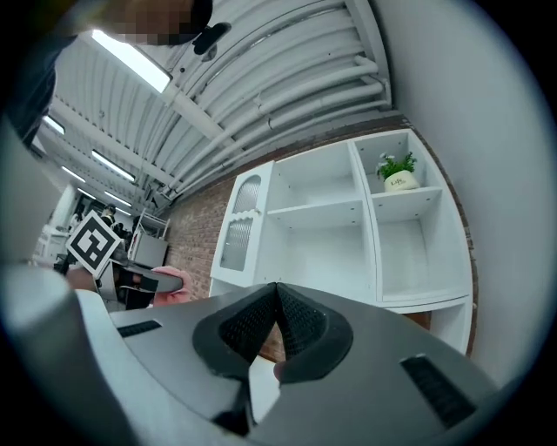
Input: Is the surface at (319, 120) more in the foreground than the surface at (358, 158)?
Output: no
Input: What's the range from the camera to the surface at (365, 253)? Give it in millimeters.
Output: The range from the camera to the surface at (365, 253) is 424 mm.
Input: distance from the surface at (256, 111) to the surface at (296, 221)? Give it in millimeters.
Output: The actual distance between the surface at (256, 111) and the surface at (296, 221) is close to 1068 mm.
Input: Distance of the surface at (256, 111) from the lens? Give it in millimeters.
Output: Looking through the camera, the surface at (256, 111) is about 971 mm away.
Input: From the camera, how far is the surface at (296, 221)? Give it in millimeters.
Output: The surface at (296, 221) lies at roughly 622 mm from the camera.
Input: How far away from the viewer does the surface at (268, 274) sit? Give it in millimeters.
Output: The surface at (268, 274) is at a depth of 548 mm.
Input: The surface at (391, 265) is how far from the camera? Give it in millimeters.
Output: The surface at (391, 265) lies at roughly 455 mm from the camera.
